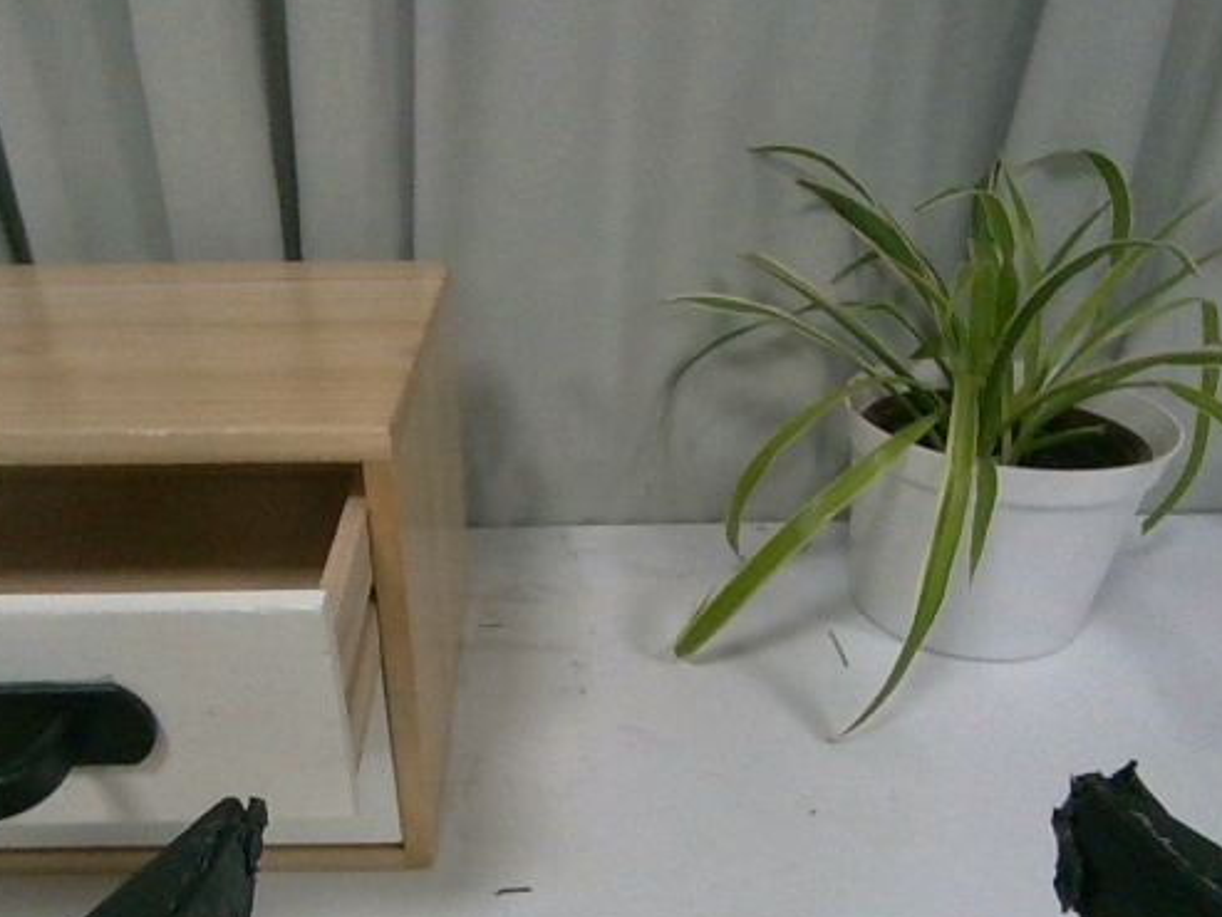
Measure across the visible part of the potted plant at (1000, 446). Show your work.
Physical size ≈ 28.4 cm
Endpoints: (998, 654), (1003, 161)
Apparent size = √((1003 − 998)² + (654 − 161)²) = 493 px
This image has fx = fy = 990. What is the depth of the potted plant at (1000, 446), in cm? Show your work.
Depth = focal length × physical size ÷ apparent size = 990 × 28.4 ÷ 493 = 57.0 cm
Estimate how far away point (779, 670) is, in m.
0.568
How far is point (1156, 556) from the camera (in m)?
0.676
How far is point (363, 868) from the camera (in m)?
0.438
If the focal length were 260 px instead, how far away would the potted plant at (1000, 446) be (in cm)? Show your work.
Depth = focal length × physical size ÷ apparent size = 260 × 28.4 ÷ 493 = 15.0 cm
